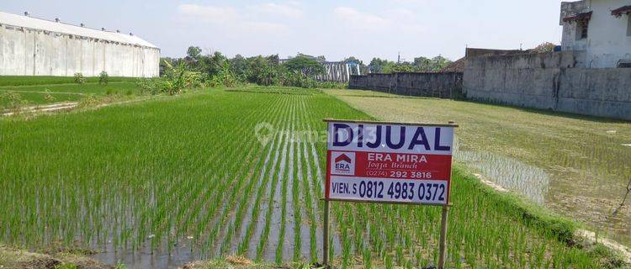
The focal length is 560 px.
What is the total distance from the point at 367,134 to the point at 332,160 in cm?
33

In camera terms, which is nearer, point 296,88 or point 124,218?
point 124,218

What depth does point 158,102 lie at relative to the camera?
2289 cm

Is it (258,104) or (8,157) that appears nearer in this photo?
(8,157)

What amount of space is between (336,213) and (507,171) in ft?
14.5

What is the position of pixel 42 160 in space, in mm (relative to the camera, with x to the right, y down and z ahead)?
(-3912, 368, 8008)

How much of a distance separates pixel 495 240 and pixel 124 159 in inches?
227

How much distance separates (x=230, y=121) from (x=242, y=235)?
11216 millimetres

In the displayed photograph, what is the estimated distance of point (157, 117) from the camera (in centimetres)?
1623

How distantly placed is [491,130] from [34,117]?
12.5 meters

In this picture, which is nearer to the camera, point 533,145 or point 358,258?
point 358,258

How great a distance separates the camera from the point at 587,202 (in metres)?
7.03

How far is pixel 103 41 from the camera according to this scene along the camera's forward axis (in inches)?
1994

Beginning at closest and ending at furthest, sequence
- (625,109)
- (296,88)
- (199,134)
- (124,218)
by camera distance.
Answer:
(124,218) → (199,134) → (625,109) → (296,88)

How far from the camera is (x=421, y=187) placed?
438cm

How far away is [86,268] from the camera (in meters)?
3.93

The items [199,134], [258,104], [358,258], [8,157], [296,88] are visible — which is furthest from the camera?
[296,88]

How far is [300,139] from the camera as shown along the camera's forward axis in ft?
43.4

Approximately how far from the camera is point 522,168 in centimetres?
959

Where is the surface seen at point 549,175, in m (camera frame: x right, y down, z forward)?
(3.76, 0.65, 8.97)

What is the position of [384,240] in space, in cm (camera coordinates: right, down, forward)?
(64, 99, 519)

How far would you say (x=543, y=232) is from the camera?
5480 mm

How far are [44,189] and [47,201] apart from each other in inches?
22.9
